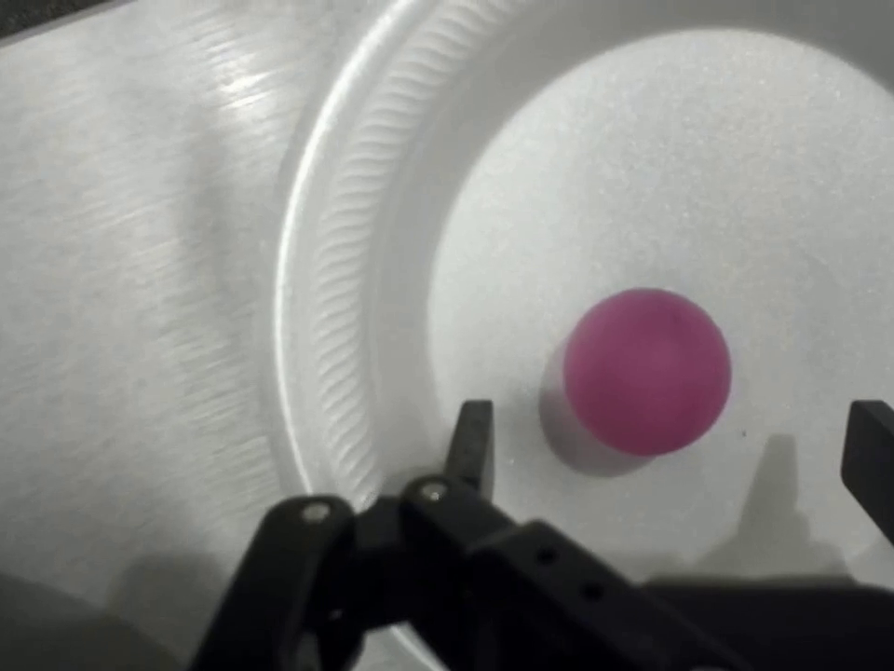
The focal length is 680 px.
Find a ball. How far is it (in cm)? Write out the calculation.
Location: (646, 370)
Edge pixels: (562, 372), (731, 372)
Size in pixels = 731 − 562 = 169 px
Actual size ≈ 3.8 cm
Distance = focal length × actual size ÷ size in pixels = 680 × 3.8 ÷ 169 = 15.3 cm
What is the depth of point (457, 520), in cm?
10.9
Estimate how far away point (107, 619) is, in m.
0.174
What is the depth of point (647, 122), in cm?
17.2
